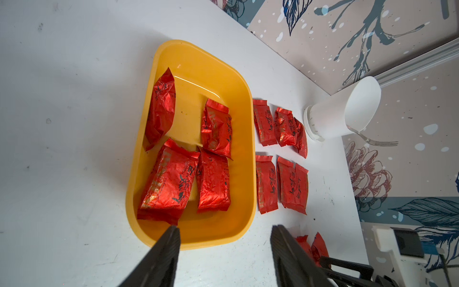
Relative to the gripper, where exactly is the shallow mustard-yellow plastic storage box at pixel (206, 78): left/right, above/below, ahead/behind?
Left by 3.7 cm / up by 5.1 cm / forward by 24.0 cm.
